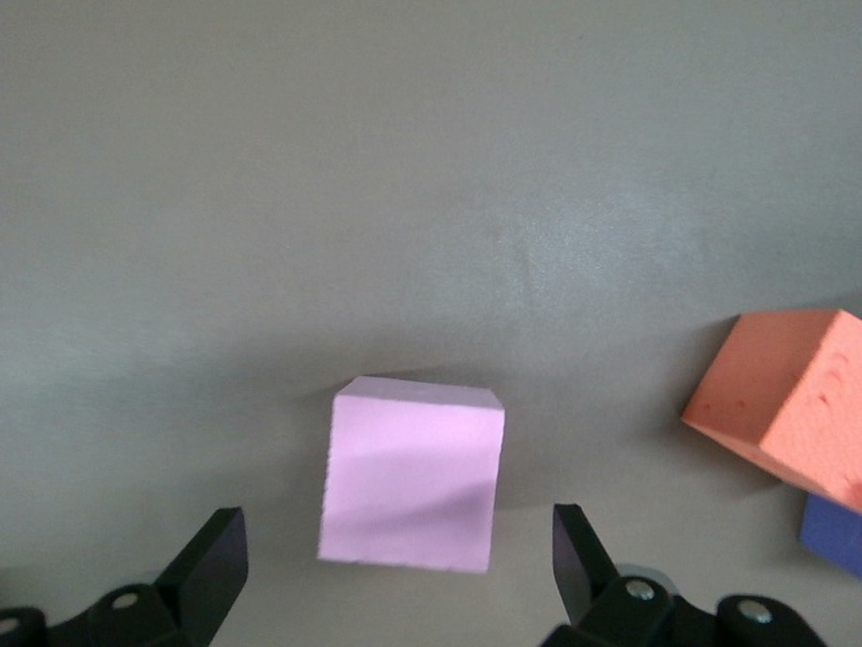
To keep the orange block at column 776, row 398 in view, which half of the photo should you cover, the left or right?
left
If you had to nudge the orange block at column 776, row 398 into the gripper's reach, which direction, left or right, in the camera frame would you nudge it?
left
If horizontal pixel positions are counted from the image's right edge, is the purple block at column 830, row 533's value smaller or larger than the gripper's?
smaller
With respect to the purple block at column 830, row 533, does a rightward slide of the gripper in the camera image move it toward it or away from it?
toward it
